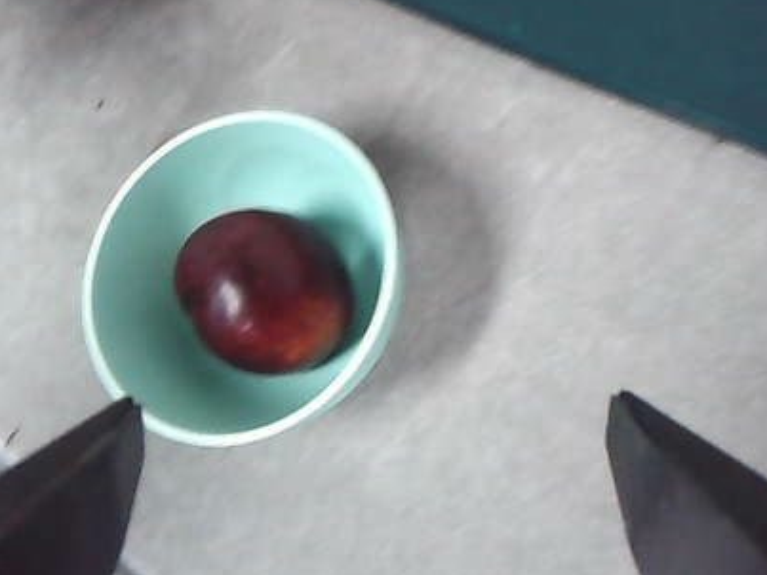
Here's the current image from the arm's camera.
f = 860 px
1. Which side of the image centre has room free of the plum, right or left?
right
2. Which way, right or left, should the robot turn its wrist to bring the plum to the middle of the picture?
left
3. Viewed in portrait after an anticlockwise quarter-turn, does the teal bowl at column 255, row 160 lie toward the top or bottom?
bottom
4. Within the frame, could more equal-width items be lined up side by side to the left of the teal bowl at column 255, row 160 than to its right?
no
